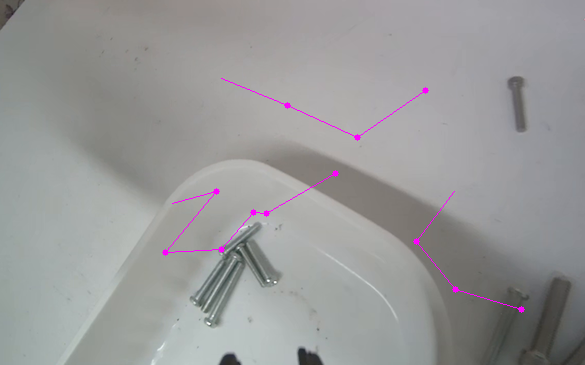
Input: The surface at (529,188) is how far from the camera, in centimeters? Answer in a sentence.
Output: Its depth is about 22 cm.
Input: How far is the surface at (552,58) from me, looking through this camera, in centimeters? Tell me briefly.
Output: Roughly 25 cm.
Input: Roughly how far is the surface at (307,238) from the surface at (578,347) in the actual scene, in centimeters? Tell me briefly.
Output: Roughly 14 cm in a straight line.
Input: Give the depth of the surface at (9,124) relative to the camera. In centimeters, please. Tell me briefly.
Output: Close to 37 cm.
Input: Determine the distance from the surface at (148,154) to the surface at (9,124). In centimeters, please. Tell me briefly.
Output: About 21 cm.
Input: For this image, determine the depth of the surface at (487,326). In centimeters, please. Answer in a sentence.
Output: The surface at (487,326) sits about 20 cm away.
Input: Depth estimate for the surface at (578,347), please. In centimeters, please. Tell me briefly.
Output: 19 cm or so.
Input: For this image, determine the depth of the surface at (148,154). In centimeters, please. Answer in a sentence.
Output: I'd estimate 30 cm.
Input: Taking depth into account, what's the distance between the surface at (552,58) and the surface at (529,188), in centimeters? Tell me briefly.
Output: Around 9 cm, point to point.
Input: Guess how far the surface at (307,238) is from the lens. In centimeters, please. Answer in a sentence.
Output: The camera is 24 cm from the surface at (307,238).
